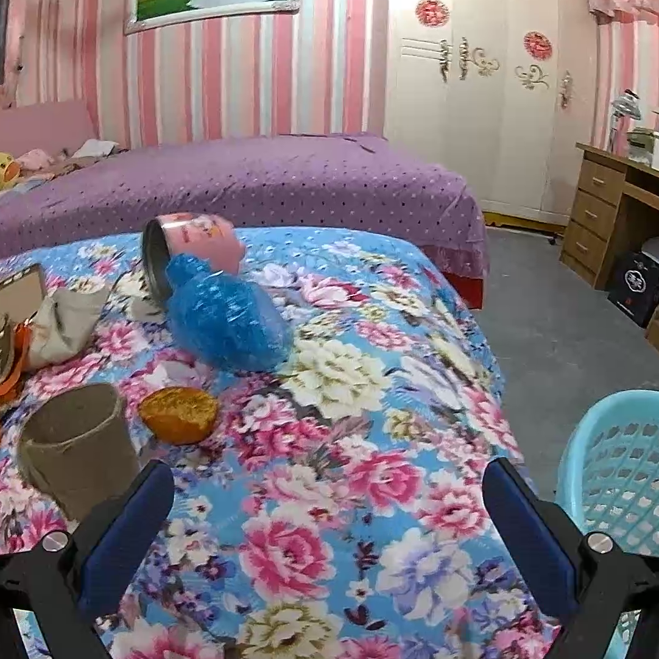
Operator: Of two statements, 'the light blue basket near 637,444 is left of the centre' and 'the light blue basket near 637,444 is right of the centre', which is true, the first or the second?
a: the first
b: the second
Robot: b
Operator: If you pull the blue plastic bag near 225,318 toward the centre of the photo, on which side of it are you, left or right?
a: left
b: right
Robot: b
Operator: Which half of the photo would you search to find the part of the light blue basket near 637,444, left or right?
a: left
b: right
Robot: b
